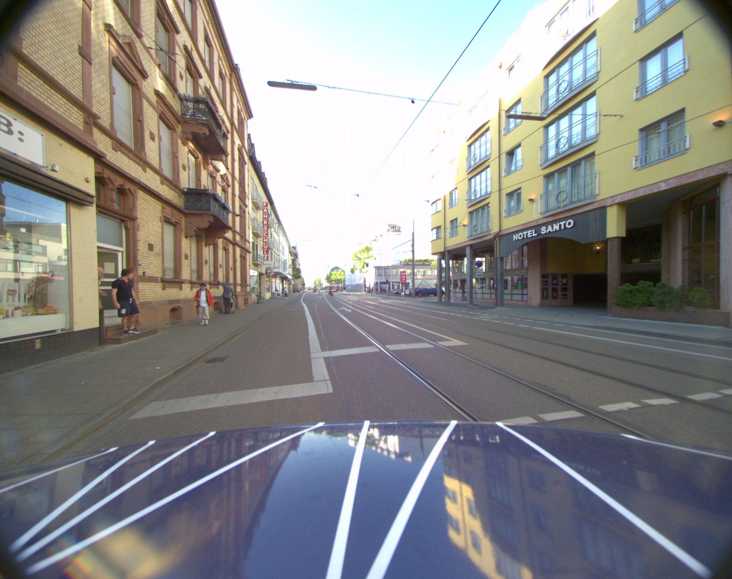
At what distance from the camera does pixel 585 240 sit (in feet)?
40.4

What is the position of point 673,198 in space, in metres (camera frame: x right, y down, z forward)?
(12.48, -3.81, 10.48)

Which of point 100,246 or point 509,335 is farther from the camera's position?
point 509,335

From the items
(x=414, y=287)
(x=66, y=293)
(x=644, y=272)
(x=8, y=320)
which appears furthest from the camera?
(x=414, y=287)

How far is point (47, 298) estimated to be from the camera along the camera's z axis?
518 cm

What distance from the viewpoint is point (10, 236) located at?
5.22 meters

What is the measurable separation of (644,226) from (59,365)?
81.0 feet

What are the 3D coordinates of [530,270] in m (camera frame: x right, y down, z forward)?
(11.90, -1.55, 18.75)

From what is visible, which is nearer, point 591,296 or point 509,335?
point 509,335

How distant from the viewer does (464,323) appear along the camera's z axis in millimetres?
11506

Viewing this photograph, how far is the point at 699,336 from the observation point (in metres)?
7.82

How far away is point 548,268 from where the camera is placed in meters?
18.1

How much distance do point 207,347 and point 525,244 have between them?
67.9 ft

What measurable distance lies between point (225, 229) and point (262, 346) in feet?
26.2

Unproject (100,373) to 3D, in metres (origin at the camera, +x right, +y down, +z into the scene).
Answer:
(-5.05, 1.53, 4.86)

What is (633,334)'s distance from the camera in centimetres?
848

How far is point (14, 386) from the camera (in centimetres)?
409

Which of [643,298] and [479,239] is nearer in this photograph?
[643,298]

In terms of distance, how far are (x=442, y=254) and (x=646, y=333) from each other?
18.9 m

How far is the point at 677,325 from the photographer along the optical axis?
365 inches

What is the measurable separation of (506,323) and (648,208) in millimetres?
8590

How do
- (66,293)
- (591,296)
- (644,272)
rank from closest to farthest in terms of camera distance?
1. (66,293)
2. (644,272)
3. (591,296)

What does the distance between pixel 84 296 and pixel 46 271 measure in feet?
2.50
